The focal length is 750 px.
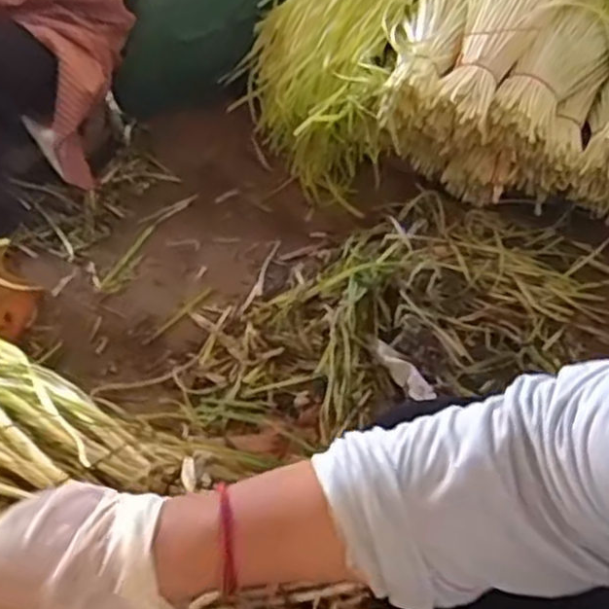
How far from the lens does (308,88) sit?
115.1cm

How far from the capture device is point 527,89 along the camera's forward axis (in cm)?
101.8

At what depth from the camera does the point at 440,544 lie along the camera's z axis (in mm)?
379

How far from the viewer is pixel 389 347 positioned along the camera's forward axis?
98.9 cm

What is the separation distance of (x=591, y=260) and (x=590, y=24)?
0.366 m

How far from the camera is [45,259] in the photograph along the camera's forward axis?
1.217m

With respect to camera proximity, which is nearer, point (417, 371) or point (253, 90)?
point (417, 371)

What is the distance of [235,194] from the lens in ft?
4.152

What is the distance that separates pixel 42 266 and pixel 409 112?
2.007ft

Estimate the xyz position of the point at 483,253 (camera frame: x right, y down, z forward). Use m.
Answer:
(0.254, -0.072, 1.048)

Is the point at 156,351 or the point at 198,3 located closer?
the point at 156,351

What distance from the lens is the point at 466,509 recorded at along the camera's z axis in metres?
0.374

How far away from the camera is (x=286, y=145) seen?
4.094ft

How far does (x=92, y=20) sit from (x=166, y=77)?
0.247 meters

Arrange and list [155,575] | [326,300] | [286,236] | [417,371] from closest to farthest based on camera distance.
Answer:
1. [155,575]
2. [417,371]
3. [326,300]
4. [286,236]

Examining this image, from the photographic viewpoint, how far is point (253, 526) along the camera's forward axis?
39.1 centimetres

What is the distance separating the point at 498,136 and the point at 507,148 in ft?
0.070

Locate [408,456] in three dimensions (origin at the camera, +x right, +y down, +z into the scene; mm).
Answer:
(53, 76, 386)

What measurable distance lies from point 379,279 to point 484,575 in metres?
0.682

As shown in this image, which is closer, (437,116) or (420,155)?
(437,116)

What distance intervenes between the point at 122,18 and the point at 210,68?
0.227 metres

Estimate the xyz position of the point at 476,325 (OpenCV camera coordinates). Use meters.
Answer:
(0.231, 0.028, 1.005)

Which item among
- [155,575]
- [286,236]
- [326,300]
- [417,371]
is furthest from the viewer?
[286,236]
